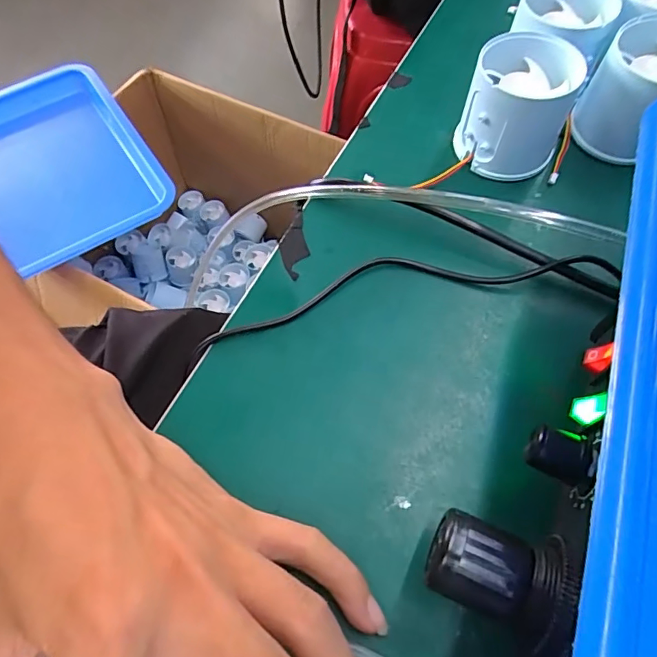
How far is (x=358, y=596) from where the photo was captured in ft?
0.584

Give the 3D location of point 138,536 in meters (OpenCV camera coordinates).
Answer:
(-0.058, 0.063, 0.151)

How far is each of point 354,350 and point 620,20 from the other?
0.223 m

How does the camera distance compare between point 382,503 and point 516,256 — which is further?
point 516,256

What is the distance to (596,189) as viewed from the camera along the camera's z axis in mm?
287

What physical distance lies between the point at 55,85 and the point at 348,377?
0.773m

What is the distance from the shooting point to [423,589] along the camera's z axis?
18.7cm

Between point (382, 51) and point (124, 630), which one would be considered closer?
point (124, 630)

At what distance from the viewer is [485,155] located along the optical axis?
0.893 feet

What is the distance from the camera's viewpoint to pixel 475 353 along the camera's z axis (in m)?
0.233

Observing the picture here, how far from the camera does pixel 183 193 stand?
3.371 ft

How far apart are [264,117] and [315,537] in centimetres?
70.8

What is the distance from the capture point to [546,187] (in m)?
0.281

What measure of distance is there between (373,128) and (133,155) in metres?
0.514

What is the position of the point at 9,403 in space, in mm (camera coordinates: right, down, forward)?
(-115, 27, 179)

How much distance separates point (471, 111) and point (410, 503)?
19.9cm

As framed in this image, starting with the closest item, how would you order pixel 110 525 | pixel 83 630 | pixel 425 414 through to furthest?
pixel 83 630 → pixel 110 525 → pixel 425 414

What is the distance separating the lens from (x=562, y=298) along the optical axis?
239 millimetres

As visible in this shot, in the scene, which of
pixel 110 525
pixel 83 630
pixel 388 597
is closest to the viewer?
pixel 83 630

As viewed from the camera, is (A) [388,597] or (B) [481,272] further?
(B) [481,272]

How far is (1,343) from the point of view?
0.649ft

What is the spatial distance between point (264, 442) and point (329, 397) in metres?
0.035

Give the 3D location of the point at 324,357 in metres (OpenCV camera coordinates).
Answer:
(-0.002, 0.014, 0.235)
